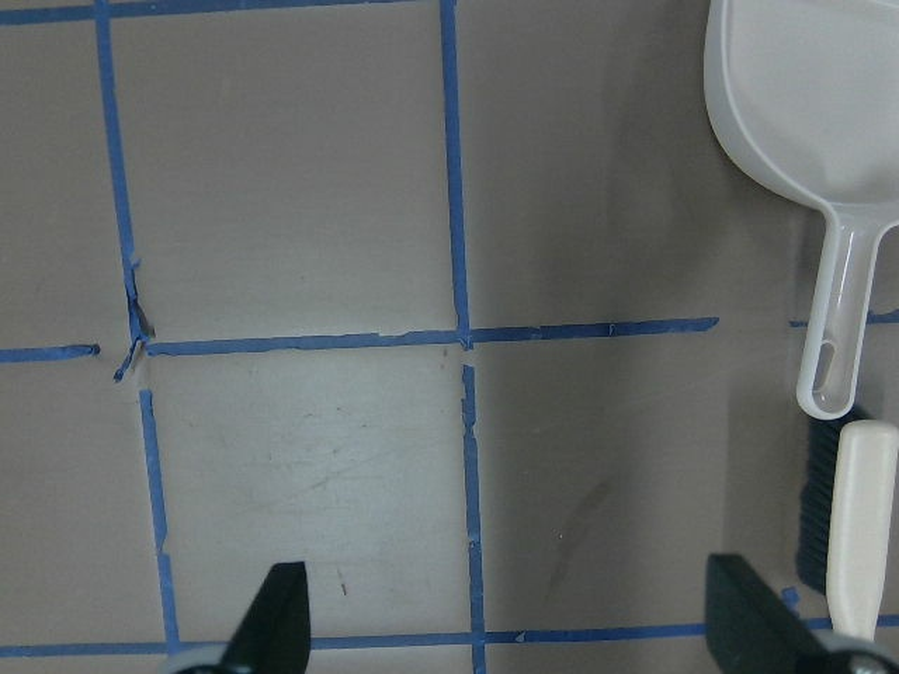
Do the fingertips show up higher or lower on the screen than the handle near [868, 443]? In the picture, the fingertips appear lower than the handle near [868, 443].
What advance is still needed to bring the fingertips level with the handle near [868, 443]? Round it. Close to 27 cm.
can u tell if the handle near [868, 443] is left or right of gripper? Right.
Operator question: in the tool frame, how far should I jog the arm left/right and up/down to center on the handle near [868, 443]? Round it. It's 26 cm right and 4 cm down.
